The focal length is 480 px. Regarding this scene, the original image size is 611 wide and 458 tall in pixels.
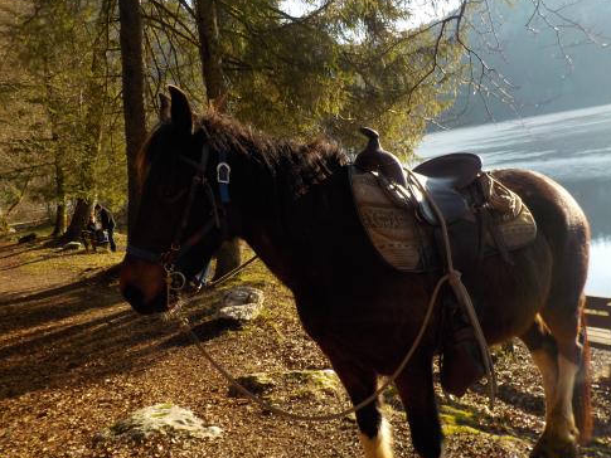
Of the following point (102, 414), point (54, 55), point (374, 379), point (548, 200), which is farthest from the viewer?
point (54, 55)

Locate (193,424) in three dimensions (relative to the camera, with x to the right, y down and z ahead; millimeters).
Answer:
(-1010, 1764, 4261)

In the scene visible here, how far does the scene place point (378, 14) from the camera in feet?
29.4

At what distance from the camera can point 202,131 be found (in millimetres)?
2177

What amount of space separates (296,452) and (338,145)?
105 inches

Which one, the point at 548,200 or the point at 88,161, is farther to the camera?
the point at 88,161

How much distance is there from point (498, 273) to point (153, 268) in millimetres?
1886

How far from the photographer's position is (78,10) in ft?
29.5

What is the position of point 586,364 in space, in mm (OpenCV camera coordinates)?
(2064, 998, 3600)

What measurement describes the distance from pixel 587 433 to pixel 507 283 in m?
1.75

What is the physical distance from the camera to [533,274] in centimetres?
294

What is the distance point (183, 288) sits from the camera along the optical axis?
2.16m

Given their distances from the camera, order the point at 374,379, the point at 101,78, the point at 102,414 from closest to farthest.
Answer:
1. the point at 374,379
2. the point at 102,414
3. the point at 101,78

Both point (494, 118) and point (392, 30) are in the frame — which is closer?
point (494, 118)

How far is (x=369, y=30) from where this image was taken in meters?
9.16

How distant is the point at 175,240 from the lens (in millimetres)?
2102

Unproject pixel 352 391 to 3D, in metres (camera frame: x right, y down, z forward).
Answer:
(0.25, 0.89, 2.61)

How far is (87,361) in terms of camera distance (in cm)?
646

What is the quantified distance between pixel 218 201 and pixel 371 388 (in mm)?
1332

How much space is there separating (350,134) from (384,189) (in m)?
7.34

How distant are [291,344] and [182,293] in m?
4.89

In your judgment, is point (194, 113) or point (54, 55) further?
point (54, 55)

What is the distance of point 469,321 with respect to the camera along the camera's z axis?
2.47 metres
